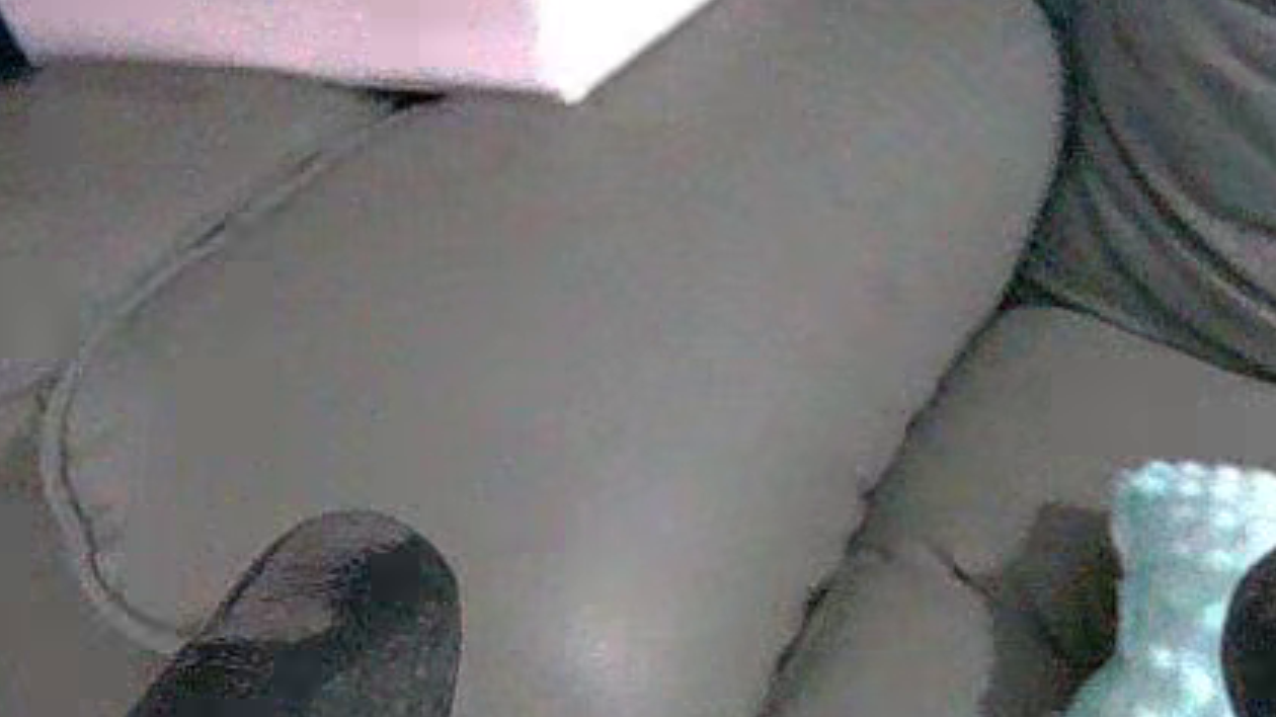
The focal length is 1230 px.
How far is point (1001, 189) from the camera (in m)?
0.615
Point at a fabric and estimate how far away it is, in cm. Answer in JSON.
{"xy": [621, 338], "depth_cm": 39.9}
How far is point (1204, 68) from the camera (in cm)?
61.2
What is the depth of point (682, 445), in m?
0.390
